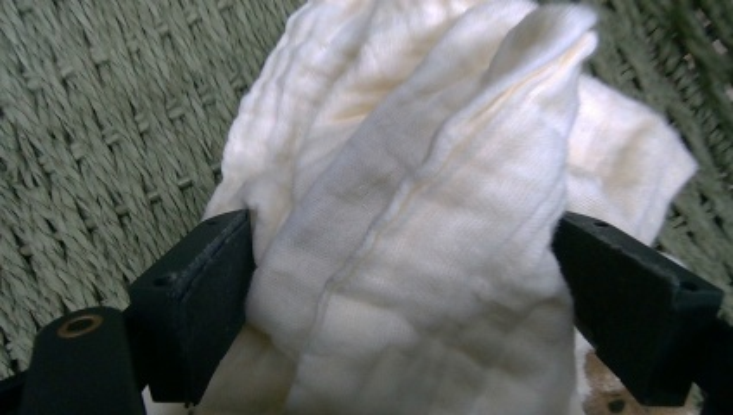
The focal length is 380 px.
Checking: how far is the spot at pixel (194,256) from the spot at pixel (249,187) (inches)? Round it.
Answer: 1
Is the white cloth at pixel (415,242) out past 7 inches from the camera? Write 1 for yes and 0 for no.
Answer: 0
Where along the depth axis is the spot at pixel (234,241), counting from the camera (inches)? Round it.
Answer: 3
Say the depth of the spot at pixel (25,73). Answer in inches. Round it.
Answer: 5
